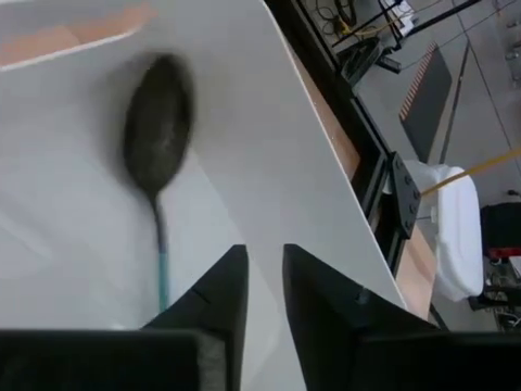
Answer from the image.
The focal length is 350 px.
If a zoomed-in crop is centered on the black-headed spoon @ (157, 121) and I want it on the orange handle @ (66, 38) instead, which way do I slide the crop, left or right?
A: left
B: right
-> A
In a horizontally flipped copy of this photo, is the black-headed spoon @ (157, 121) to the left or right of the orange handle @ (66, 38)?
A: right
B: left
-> B
